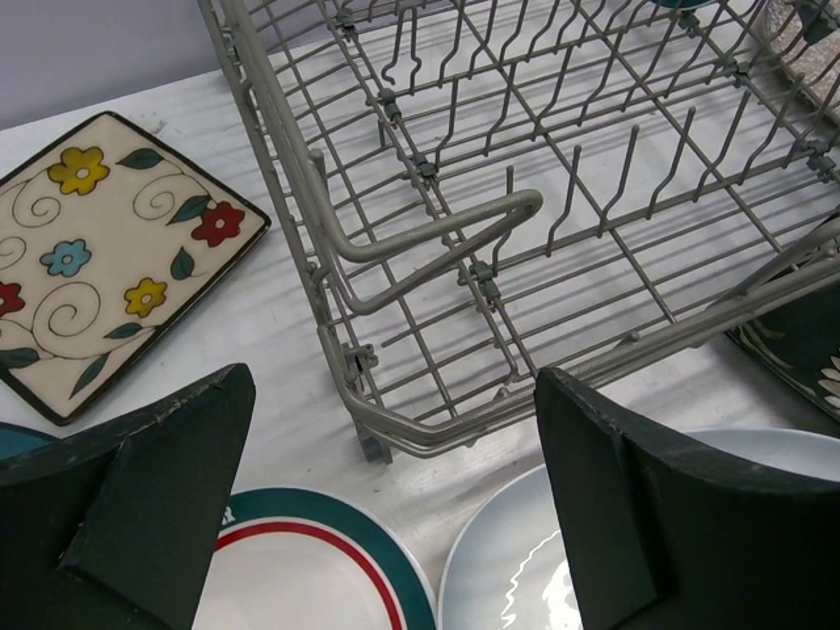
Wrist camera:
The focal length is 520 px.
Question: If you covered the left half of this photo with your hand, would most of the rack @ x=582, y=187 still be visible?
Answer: Yes

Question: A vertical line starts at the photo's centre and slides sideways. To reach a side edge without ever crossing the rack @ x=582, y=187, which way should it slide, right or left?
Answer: Left

